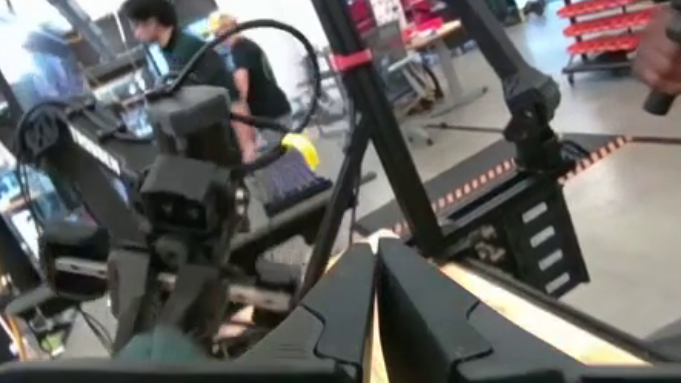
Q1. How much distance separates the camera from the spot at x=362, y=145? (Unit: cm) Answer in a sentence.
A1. Seen from the camera, the spot at x=362, y=145 lies at a depth of 68.3 centimetres.

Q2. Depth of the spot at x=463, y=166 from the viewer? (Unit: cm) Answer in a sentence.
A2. Along the camera's viewing axis, the spot at x=463, y=166 is 354.0 centimetres out.

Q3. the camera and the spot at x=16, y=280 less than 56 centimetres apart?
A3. No.

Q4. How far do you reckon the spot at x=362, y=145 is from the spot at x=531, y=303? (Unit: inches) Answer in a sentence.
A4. The 3D distance between the spot at x=362, y=145 and the spot at x=531, y=303 comes to 11.4 inches.

